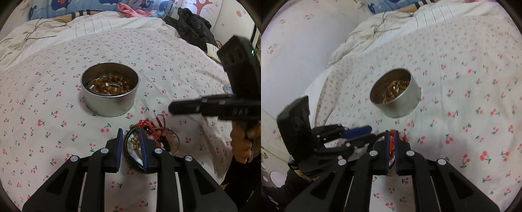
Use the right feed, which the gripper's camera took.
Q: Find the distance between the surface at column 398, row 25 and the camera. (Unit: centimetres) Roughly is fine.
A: approx. 54 centimetres
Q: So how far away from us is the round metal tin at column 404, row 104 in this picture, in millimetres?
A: approx. 177 millimetres
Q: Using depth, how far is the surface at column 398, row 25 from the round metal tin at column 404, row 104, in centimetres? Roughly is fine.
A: approx. 71 centimetres
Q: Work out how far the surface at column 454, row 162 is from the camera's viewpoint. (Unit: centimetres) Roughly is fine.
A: approx. 10 centimetres
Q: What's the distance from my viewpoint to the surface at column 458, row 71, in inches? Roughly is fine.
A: approx. 6 inches
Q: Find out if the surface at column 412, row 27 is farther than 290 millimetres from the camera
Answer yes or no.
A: yes
